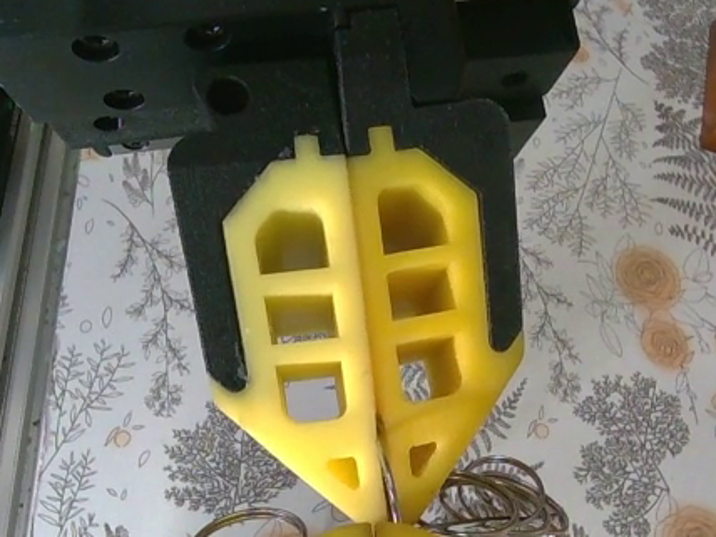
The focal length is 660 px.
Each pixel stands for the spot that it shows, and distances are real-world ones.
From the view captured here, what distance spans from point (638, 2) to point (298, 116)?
47.3cm

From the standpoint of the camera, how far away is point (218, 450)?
0.304m

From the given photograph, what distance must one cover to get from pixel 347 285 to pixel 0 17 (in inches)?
2.49

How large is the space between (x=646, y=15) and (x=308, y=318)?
1.550ft

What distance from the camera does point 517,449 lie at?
31.6 centimetres

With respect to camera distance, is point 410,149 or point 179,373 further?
point 179,373

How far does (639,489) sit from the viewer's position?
12.26 inches

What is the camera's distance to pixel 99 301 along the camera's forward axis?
0.336m

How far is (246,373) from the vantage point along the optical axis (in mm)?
101

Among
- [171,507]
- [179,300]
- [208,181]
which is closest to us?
[208,181]

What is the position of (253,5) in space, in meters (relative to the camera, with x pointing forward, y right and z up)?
(0.099, -0.015, 0.039)

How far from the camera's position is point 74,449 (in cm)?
29.9

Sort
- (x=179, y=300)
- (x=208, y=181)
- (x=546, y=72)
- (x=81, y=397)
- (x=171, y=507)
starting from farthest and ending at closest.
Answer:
(x=179, y=300)
(x=81, y=397)
(x=171, y=507)
(x=546, y=72)
(x=208, y=181)

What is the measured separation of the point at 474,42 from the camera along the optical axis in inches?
4.98

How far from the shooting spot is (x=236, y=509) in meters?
0.292

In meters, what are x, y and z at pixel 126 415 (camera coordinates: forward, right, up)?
(0.308, -0.110, -0.070)

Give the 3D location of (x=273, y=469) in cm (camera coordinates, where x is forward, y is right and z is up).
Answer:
(30.1, -4.0, -9.4)

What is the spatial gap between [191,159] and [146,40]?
0.75 inches

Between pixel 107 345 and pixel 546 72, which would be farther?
pixel 107 345

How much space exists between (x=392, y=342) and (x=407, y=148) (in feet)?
0.099

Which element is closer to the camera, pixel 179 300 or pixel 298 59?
pixel 298 59

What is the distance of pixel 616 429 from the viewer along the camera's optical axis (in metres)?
0.325

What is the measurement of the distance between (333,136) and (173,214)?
0.282 metres
